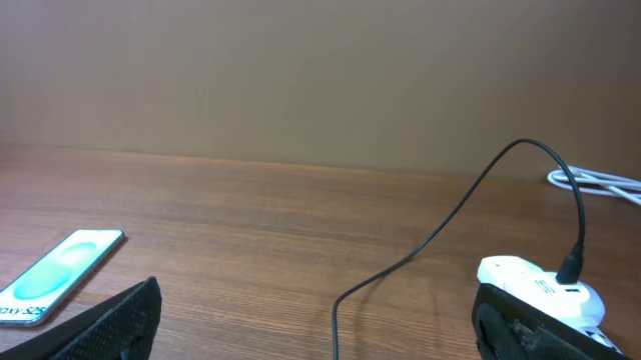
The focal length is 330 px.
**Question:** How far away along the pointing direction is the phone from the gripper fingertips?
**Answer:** About 16.9 cm

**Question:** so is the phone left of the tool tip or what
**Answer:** Yes

